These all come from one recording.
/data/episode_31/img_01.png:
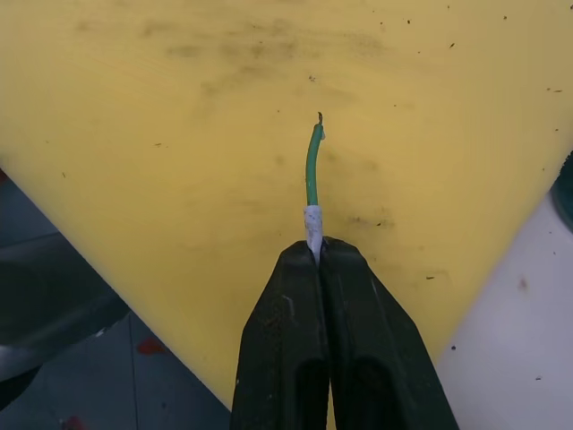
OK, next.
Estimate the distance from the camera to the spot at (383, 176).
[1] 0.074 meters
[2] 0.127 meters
2

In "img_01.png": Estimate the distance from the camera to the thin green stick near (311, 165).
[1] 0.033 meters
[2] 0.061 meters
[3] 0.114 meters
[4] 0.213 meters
3

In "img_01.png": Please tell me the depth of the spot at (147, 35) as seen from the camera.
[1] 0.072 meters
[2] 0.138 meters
2

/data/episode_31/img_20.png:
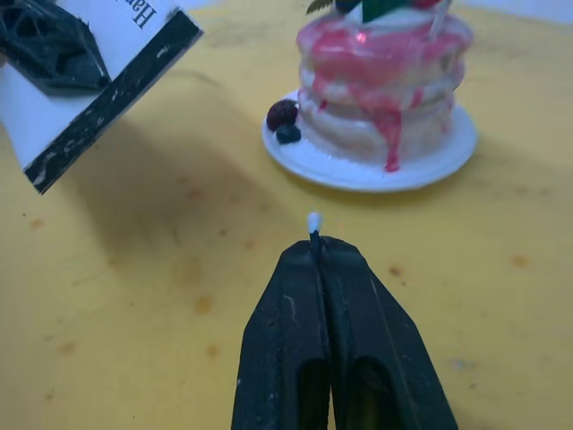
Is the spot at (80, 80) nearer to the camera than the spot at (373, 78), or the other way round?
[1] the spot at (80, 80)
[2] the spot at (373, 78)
1

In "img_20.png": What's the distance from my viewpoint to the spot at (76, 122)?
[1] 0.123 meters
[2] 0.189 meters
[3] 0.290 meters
1

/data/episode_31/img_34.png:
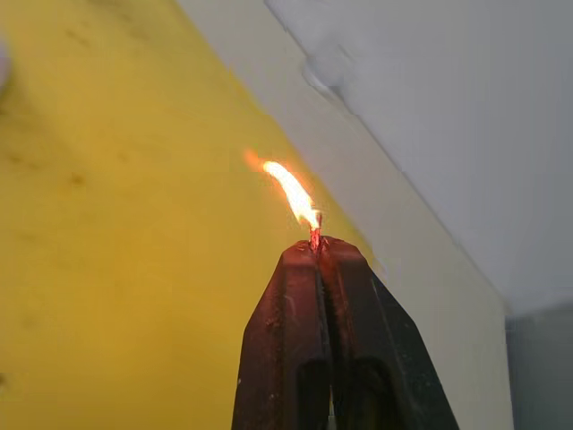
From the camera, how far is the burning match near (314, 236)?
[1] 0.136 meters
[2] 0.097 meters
2

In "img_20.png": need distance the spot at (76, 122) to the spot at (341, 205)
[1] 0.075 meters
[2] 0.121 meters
2

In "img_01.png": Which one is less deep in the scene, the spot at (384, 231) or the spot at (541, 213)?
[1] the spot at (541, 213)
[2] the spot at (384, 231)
2

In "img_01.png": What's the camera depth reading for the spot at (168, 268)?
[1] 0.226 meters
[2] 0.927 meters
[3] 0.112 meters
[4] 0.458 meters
3

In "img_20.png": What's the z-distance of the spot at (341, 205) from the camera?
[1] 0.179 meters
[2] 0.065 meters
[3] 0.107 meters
1

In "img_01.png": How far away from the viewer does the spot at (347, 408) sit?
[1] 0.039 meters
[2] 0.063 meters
2

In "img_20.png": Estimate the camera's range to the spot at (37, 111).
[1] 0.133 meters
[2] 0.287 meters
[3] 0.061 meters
1

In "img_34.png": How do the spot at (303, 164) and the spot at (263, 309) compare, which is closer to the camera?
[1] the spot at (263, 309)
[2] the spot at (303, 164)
1

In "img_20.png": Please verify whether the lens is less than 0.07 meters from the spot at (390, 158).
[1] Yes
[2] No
2

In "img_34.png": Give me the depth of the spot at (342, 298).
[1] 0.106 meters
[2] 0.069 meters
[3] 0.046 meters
2

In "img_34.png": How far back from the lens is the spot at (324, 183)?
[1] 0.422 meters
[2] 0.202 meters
1

